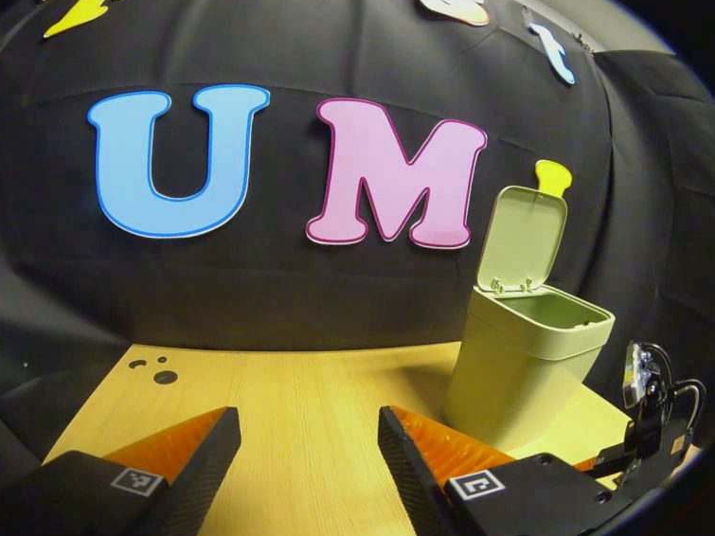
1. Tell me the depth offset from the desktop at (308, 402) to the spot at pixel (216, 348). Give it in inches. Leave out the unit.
3.9
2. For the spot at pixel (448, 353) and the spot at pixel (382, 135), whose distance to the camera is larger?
spot at pixel (448, 353)
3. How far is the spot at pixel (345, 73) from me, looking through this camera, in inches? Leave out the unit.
17.9
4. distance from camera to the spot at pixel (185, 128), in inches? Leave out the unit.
15.9
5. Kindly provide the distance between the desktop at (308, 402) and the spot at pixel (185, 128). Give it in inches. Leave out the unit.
24.2
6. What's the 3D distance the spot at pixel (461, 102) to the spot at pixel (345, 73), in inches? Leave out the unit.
10.2
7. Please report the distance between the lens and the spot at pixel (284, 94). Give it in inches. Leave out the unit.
17.3
